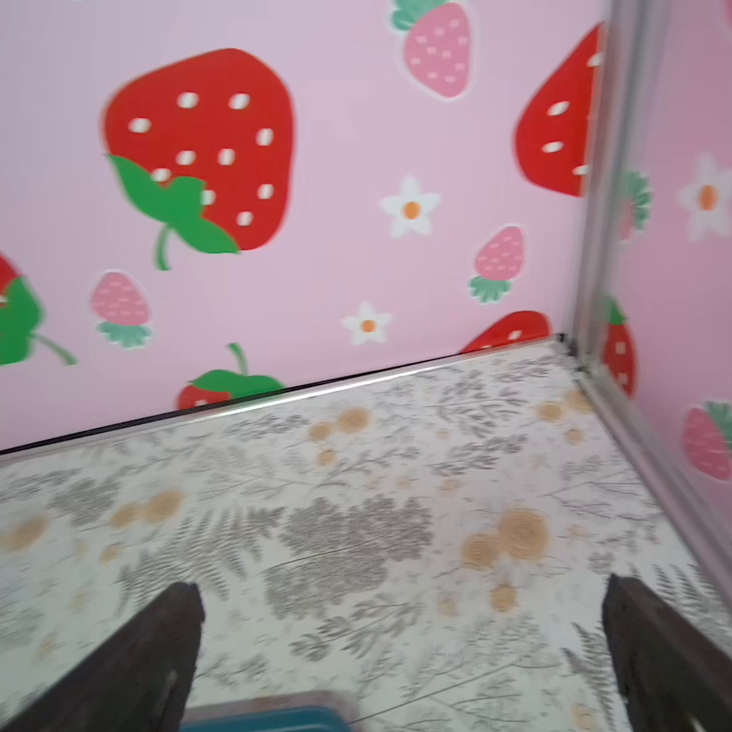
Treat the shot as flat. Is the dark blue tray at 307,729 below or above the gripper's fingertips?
Below.
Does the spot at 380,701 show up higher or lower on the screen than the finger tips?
Lower.
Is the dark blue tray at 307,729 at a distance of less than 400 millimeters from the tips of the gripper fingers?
Yep.
